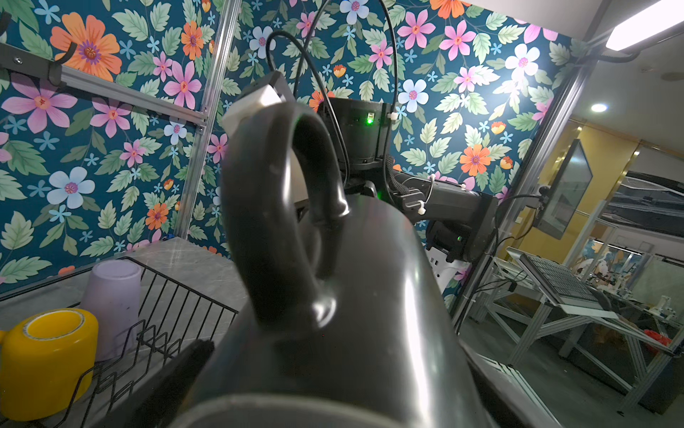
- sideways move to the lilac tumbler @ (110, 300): Left: 33.0 cm.
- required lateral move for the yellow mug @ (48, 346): Left.
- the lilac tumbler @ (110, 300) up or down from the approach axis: Down.
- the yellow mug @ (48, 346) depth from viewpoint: 27.7 cm.
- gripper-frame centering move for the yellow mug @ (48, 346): Left: 32.5 cm, down: 16.4 cm.
